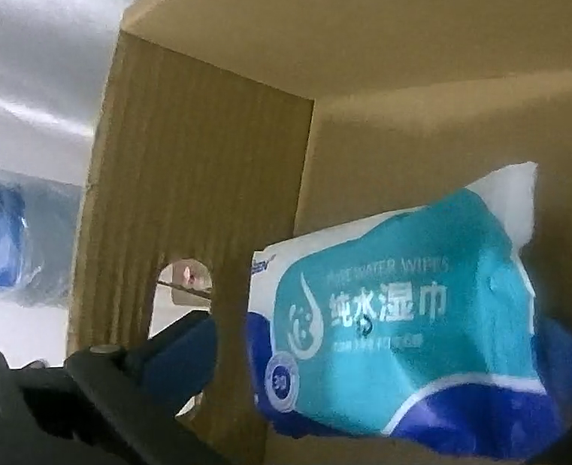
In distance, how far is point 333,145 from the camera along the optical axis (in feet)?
0.84

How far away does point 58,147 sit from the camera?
53.4 cm

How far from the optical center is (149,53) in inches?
9.02

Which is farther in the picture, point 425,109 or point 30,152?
point 30,152

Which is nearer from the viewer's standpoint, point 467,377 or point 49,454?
point 49,454

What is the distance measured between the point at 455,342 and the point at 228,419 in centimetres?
17.6

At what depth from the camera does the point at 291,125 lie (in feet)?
0.87

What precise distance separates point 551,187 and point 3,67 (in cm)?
41.5

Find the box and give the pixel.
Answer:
(458, 32)

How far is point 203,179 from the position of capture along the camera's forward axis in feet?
0.82

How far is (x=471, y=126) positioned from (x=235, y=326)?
0.460 ft

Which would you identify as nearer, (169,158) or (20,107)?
(169,158)

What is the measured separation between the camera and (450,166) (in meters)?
0.20

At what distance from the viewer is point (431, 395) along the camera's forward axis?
0.361 feet

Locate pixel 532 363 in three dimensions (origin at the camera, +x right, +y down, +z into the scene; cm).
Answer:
(4.8, 2.7, 10.4)

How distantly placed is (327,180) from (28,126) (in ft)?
1.18

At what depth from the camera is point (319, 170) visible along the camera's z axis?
0.26m

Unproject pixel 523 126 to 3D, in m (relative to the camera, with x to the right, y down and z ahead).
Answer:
(0.076, -0.034, 0.169)
